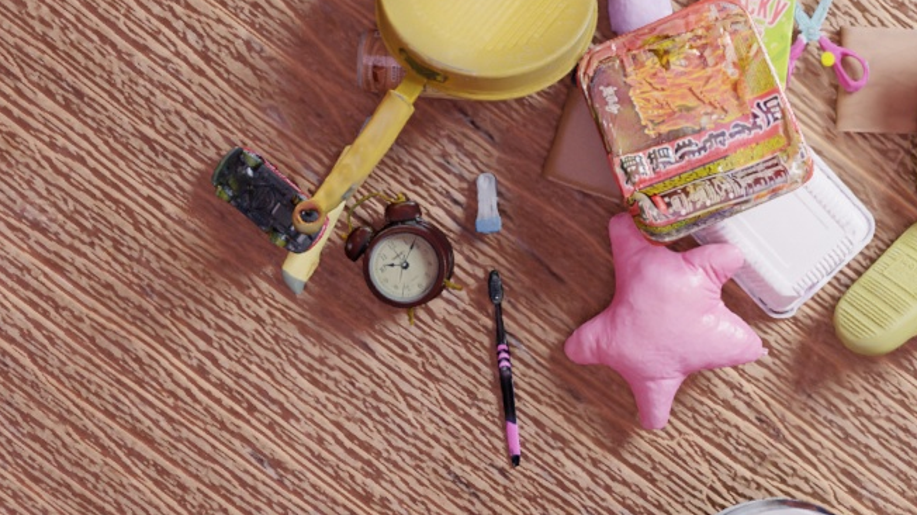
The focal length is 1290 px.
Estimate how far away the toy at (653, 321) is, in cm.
118.2
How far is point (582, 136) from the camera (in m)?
1.18
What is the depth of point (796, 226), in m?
1.16
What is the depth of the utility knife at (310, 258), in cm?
119.5
